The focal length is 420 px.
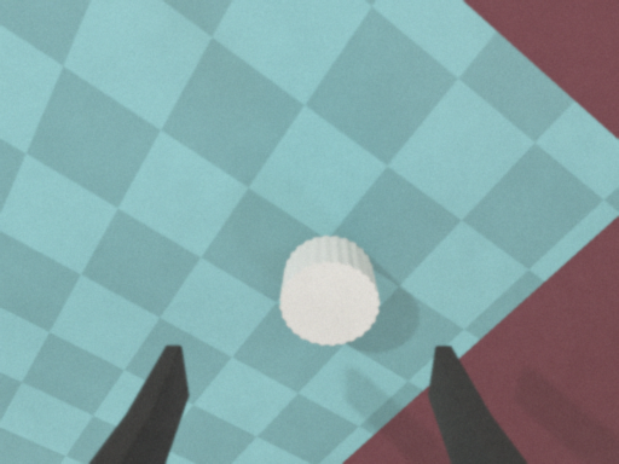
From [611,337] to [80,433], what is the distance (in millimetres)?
286

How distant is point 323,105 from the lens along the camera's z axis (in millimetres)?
161

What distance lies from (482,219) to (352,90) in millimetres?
78

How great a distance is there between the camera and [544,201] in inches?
6.87

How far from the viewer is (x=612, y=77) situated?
0.508ft

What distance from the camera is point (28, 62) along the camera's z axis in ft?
0.514

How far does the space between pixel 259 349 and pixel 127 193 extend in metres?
0.097

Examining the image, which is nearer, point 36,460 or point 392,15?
point 392,15

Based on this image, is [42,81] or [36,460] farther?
[36,460]

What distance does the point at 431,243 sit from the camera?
0.184 m

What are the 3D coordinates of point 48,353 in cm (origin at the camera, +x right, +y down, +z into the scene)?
(-13.4, 6.2, 21.5)

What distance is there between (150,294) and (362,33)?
0.146 m

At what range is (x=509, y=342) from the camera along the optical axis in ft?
0.675

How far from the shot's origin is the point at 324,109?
0.529ft

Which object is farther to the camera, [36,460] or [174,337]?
[36,460]

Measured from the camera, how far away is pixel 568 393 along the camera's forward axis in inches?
8.60

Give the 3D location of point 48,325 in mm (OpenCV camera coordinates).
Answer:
(-129, 46, 208)
